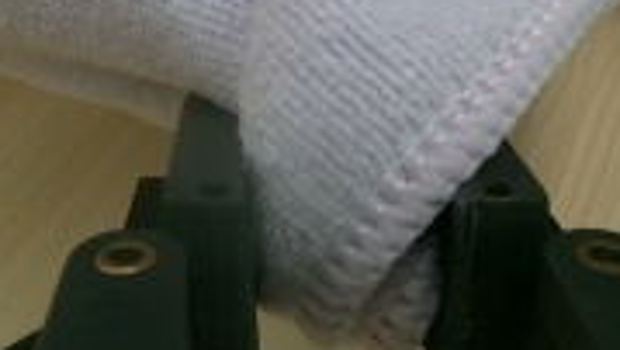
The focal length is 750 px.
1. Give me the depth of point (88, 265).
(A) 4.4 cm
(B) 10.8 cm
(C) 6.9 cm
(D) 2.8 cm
C
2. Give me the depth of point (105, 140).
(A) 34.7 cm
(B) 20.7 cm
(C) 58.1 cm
B
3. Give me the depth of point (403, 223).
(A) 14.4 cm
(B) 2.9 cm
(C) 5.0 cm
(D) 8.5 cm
D
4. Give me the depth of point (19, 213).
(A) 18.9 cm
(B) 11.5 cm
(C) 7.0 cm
A
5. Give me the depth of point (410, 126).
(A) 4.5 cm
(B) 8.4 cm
B
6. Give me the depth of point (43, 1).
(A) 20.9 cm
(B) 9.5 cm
B
